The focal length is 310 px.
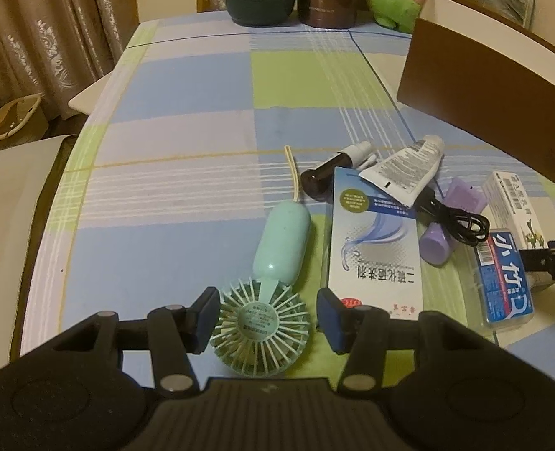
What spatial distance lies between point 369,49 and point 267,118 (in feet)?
0.83

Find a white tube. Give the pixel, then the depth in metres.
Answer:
(402, 166), 0.243 metres

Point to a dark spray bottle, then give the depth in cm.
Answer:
[331, 166], 25.7 cm

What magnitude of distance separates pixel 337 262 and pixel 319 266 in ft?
0.14

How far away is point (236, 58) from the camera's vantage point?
1.288 feet

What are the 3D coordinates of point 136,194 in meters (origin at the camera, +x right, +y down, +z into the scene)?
(-0.129, -0.028, 0.264)

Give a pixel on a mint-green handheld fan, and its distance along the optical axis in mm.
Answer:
(272,275), 196 mm

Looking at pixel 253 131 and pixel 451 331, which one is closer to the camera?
pixel 451 331

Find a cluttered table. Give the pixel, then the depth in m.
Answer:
(202,78), 0.365 m

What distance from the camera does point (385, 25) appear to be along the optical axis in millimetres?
474

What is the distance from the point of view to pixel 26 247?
516mm

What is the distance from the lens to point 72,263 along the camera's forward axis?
224 millimetres

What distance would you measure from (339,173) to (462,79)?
206mm

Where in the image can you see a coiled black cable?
(456,216)

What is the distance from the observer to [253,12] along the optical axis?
426 millimetres

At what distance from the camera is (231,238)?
9.59 inches

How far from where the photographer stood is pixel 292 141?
304 millimetres

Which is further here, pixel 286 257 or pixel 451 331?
pixel 286 257

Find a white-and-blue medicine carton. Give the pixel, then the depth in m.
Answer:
(375, 245), 0.198 m

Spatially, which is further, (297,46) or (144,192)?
(297,46)

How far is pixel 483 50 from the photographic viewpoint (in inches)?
9.18

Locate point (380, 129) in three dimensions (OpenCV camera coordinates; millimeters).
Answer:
(115, -105, 321)

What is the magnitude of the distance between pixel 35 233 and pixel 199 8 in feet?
2.67
